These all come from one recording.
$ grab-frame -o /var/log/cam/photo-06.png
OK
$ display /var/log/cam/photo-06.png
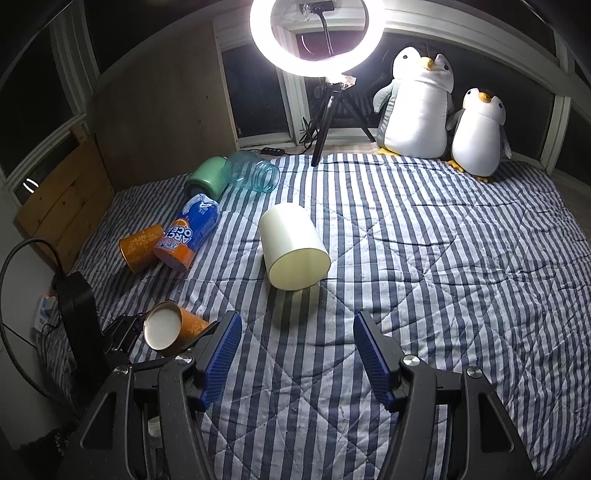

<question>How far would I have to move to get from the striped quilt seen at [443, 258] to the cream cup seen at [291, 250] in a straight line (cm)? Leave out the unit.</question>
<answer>22.4</answer>
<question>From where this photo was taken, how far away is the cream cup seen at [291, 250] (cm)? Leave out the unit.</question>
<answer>24.6</answer>
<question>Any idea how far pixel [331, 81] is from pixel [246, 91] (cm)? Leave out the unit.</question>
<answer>27.8</answer>
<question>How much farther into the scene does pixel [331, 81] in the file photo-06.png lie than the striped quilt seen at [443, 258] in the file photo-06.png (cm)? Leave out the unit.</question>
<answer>9.9</answer>
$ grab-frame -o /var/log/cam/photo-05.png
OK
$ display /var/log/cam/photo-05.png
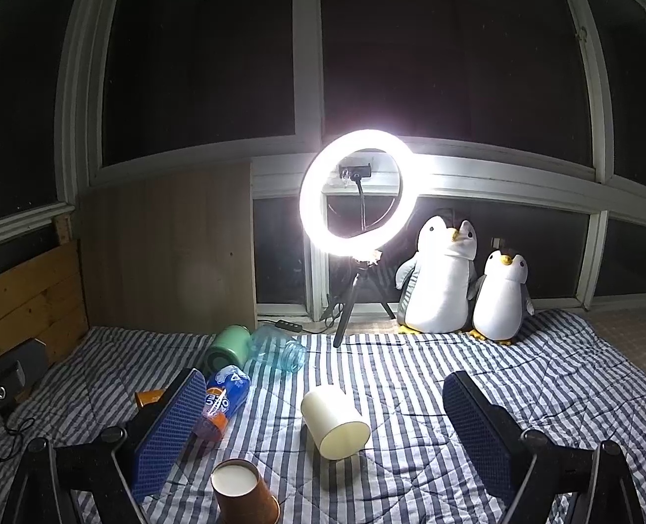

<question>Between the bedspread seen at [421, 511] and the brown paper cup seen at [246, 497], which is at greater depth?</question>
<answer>bedspread</answer>
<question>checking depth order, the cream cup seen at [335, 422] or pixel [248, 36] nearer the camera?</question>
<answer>cream cup seen at [335, 422]</answer>
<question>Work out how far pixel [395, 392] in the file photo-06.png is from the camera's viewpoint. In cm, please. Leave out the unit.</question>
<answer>6.4</answer>
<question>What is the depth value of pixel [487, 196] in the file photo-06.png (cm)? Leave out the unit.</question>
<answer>34.0</answer>
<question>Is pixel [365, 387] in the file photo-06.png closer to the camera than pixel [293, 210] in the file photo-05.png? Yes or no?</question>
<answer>Yes</answer>
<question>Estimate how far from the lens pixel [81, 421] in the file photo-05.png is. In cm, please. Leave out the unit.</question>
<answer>37.7</answer>
